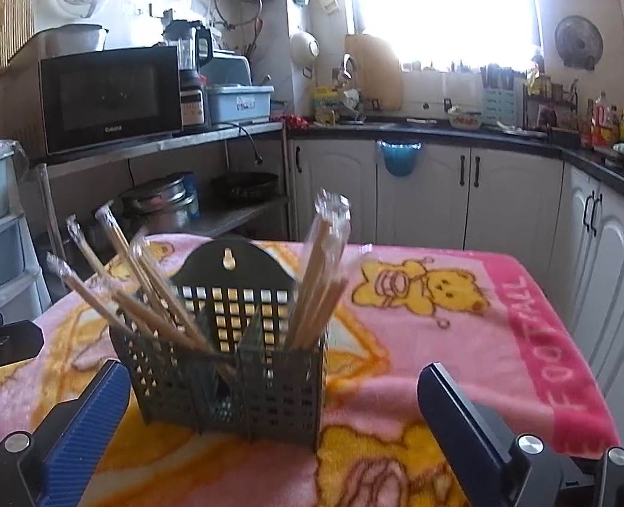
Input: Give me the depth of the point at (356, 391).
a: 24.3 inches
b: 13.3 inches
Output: b
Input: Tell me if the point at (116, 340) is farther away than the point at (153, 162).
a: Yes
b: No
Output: b
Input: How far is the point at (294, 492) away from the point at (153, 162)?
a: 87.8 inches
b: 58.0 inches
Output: b
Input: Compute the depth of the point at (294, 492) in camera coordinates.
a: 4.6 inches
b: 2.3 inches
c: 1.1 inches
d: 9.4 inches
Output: d
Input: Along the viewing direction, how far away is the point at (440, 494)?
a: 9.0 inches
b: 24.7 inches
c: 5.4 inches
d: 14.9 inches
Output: a
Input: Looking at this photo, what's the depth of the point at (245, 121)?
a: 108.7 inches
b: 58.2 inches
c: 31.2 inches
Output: b
